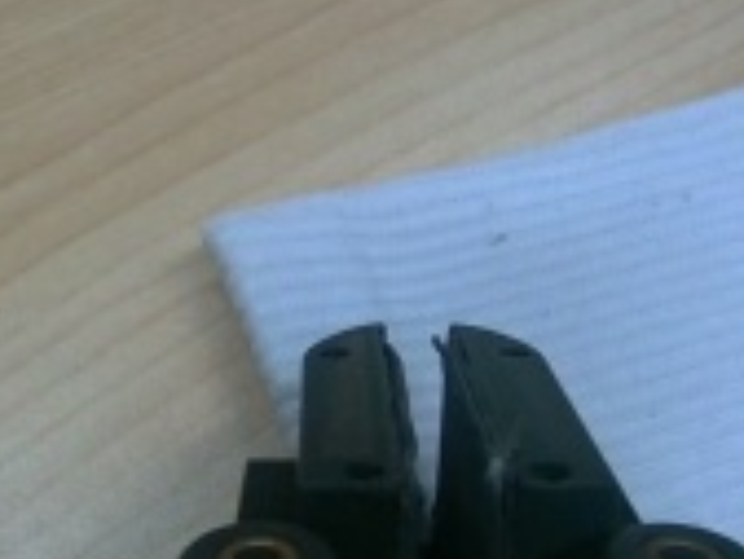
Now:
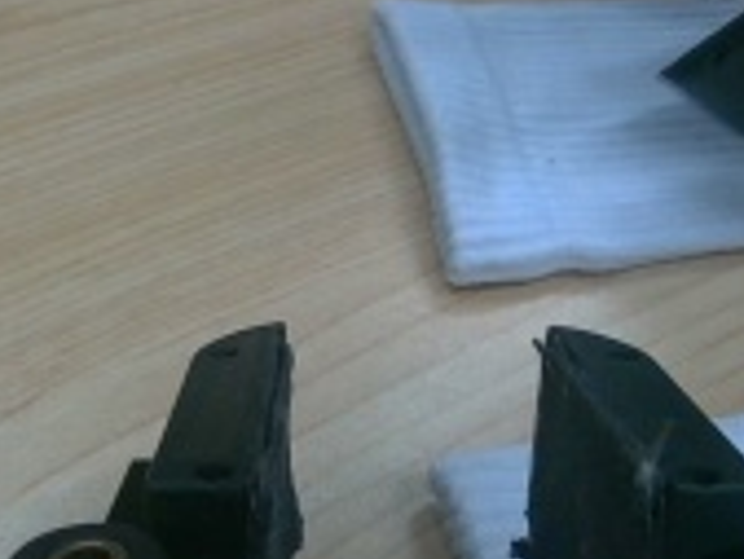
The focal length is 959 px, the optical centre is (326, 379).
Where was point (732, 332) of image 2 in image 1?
[547, 60]
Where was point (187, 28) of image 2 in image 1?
out of view
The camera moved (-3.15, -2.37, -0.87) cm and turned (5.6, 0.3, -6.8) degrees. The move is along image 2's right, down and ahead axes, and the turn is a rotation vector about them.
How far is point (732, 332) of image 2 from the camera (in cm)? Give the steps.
Same point in image 1: (547, 60)
Lens distortion: small
With the camera's turn undone = (547, 60) rotated by (-5.6, -0.3, 6.8) degrees = (566, 188)
Shift in x = 566 − 732 = -166 px
Pixels from centre = 566 − 326 = 240 px
Depth = (focal length × move right − pixels from centre × move ahead) / shift = (959 × (-3.15) − 240 × (-0.87)) / (-166) = (-3020.85 − (-208.8)) / (-166) = -2812.05 / (-166) = 16.9 cm
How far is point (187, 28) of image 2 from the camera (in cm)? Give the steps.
Same point in image 1: out of view, so can't triangulate
Depth ≈ 20.5 cm
